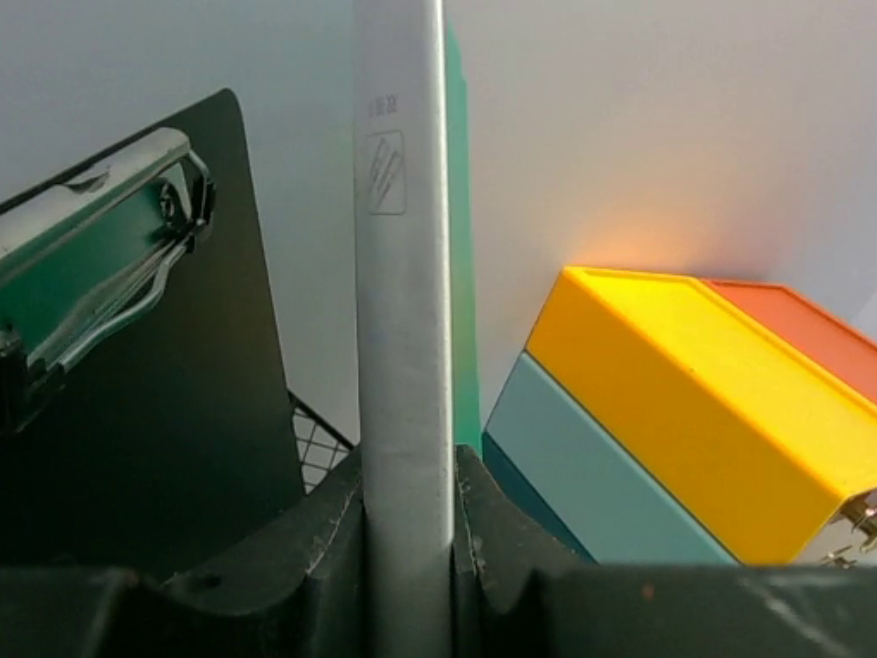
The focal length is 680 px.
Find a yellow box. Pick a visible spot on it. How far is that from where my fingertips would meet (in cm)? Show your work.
Where the fingertips would meet: pixel (416, 458), depth ≈ 14.9 cm
Yellow box: pixel (767, 446), depth ≈ 35.8 cm
Forward = object depth - fingertip depth = 35.8 - 14.9 = 20.9 cm
Right of the fingertips ≈ 18.0 cm
Down from the fingertips ≈ 1.8 cm
Distance = √(forward² + right² + down²) = √(20.9² + 18.0² + 1.8²) = 27.6 cm
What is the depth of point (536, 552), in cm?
8.5
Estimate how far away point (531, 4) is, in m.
0.328
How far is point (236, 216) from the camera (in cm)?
20.6
